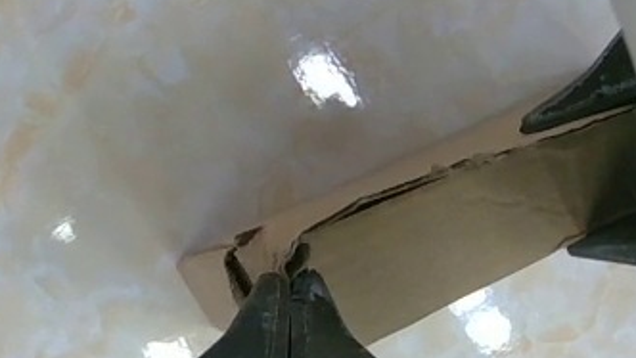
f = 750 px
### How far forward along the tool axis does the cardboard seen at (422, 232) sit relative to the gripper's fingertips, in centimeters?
Approximately 2.0 cm.

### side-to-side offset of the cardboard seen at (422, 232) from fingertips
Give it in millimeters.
For the cardboard seen at (422, 232): 29 mm to the right.

